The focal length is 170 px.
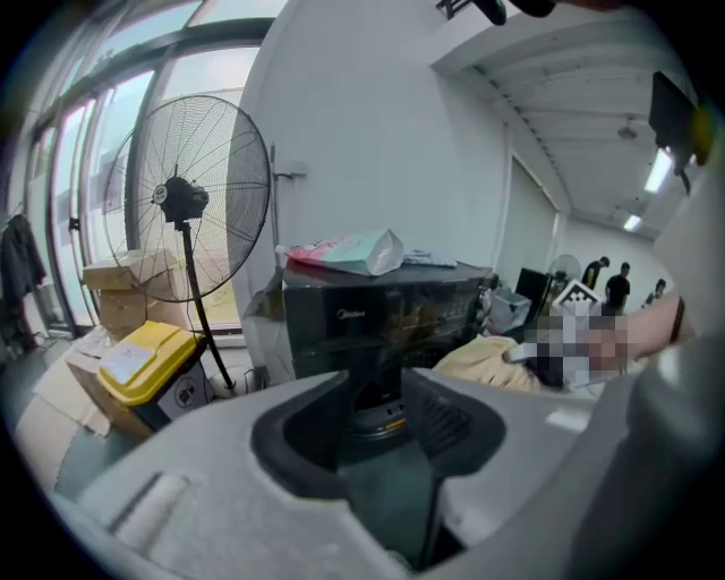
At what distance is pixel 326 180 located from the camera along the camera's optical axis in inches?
32.62

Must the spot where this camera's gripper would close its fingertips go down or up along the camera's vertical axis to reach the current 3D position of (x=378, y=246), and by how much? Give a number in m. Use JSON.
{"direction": "up", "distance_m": 0.127}

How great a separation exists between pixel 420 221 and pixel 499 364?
107.9 cm

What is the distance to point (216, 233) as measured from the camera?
2.148 feet

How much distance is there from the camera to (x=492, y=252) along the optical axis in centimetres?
162.4

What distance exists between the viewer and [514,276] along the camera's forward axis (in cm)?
229.5

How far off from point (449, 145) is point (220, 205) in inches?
60.21

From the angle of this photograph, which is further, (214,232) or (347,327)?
(214,232)

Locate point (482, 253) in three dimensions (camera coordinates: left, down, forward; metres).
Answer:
(-1.149, -0.340, 1.551)

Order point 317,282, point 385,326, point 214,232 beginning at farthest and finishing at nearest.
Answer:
1. point 214,232
2. point 385,326
3. point 317,282

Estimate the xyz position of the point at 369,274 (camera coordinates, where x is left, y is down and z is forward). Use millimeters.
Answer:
(-1, -21, 300)

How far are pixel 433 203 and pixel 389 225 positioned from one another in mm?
406

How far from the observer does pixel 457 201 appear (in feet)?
3.960

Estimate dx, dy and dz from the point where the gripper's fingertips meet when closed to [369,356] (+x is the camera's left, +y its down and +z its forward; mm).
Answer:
(7, 85, 212)

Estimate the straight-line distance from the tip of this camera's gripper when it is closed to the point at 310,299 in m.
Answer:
0.173

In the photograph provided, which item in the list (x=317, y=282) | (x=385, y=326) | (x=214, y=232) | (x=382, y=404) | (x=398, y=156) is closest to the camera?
(x=317, y=282)

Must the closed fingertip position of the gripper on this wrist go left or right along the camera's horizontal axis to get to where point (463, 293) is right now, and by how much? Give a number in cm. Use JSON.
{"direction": "right", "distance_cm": 21.8}

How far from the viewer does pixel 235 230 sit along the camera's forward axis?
0.706 m

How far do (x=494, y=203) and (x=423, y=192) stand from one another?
0.968m

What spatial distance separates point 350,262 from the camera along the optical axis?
0.950 feet

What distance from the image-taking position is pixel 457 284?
360mm

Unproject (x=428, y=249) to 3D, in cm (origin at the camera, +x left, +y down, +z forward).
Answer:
(-45.3, -28.1, 125.5)

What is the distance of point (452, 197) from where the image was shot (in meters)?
1.178

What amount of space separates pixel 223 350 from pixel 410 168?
1.926 meters

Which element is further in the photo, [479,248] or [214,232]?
[479,248]

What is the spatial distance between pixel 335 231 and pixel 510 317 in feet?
4.921

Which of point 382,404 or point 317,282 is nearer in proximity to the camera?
point 317,282
